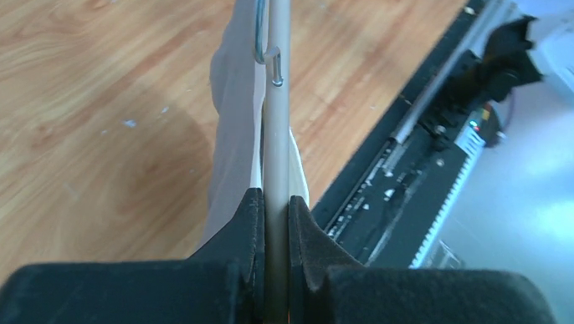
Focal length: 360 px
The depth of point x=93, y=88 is 0.392 m.
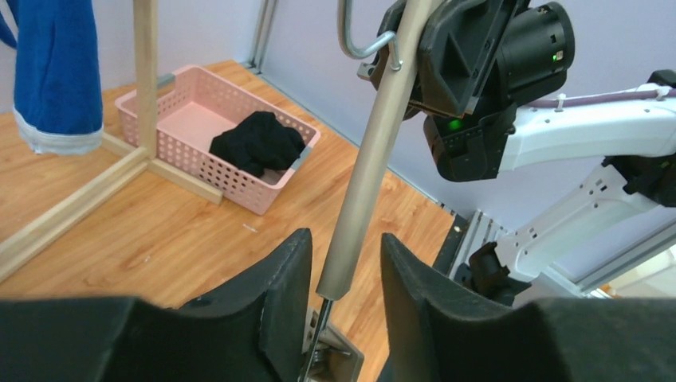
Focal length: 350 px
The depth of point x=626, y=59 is 0.586 m.
